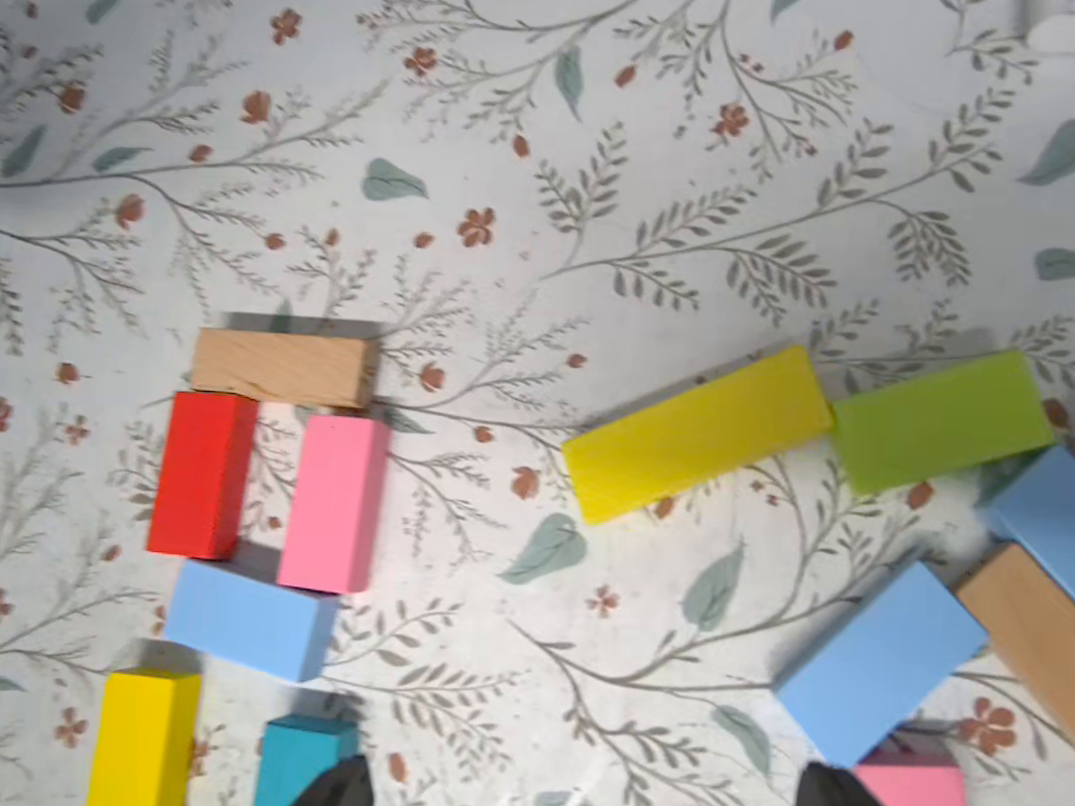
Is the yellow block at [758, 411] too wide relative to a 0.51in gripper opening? yes
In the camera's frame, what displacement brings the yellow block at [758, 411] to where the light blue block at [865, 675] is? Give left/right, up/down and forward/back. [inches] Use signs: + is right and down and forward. [1.1, 3.0, -0.9]
